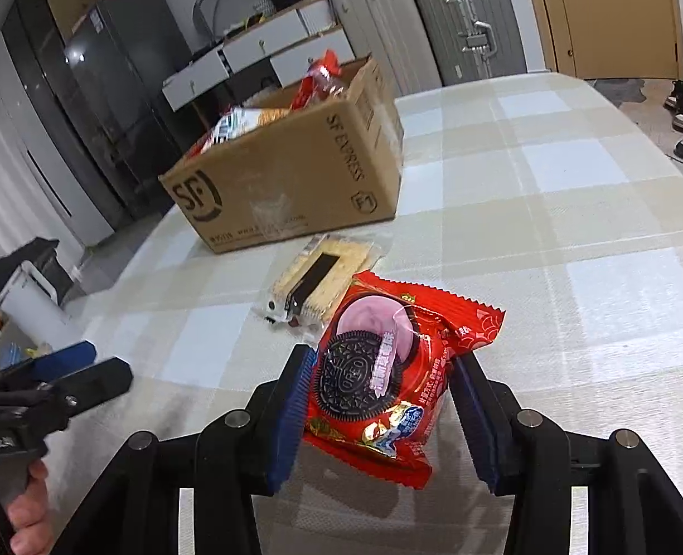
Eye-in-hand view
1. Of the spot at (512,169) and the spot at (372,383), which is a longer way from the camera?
The spot at (512,169)
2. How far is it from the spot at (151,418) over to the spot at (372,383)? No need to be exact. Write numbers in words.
Twenty-five centimetres
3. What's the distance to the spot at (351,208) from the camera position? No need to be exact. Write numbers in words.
Twenty-nine centimetres
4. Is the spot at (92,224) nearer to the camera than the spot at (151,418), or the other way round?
The spot at (151,418)
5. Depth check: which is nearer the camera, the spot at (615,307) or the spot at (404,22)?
The spot at (615,307)
